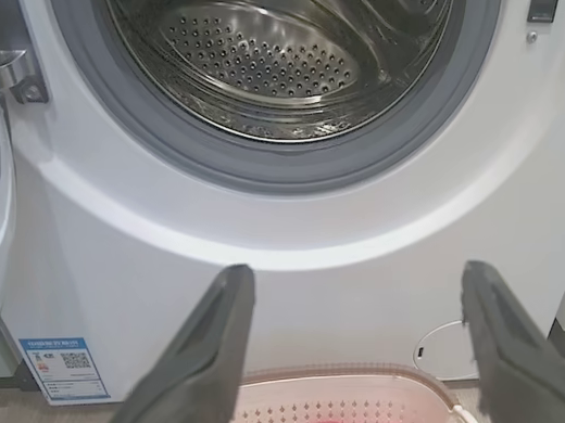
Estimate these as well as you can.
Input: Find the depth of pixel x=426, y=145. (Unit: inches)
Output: ~19.0 in
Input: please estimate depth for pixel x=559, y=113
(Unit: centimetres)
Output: ~43.0 cm
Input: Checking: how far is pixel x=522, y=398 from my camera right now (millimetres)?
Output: ~75 mm
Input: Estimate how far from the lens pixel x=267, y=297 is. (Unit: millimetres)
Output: ~567 mm
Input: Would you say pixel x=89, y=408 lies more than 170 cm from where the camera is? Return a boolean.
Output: false
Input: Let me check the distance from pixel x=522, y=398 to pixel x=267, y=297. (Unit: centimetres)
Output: ~49.9 cm
